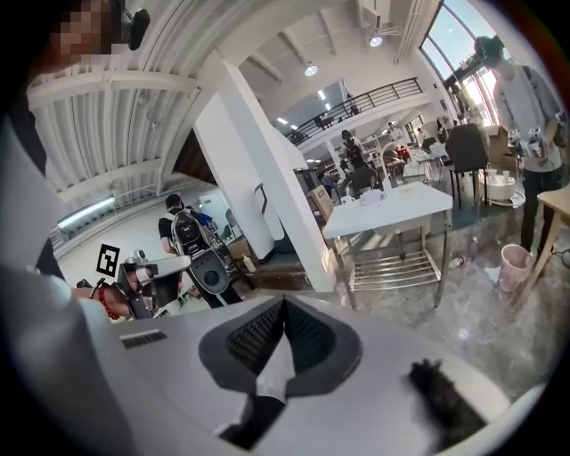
How far back from the lens is the spot at x=169, y=181? Tell me briefly.
The scene depth at the spot at x=169, y=181 is 2.47 metres.

Tell me the distance between the camera and the spot at x=204, y=197. Answer in a sentence.
The range from the camera to the spot at x=204, y=197 is 4.02 metres.

I need the actual distance from the spot at x=346, y=182 to the spot at x=295, y=136, not the on-screen one. Answer in a sentence.
The spot at x=346, y=182 and the spot at x=295, y=136 sit about 5.69 metres from each other.

From the camera's point of view, is the spot at x=346, y=182 more than 1 metre away? Write 1 for yes and 0 for no.
1

The spot at x=264, y=277 and the spot at x=295, y=136: which is further from the camera? Answer in a sentence.
For the spot at x=264, y=277 versus the spot at x=295, y=136, the deeper object is the spot at x=295, y=136.

What's the camera depth reading for the spot at x=289, y=277? Answer in a sentence.
Measured from the camera, the spot at x=289, y=277 is 1.52 metres away.

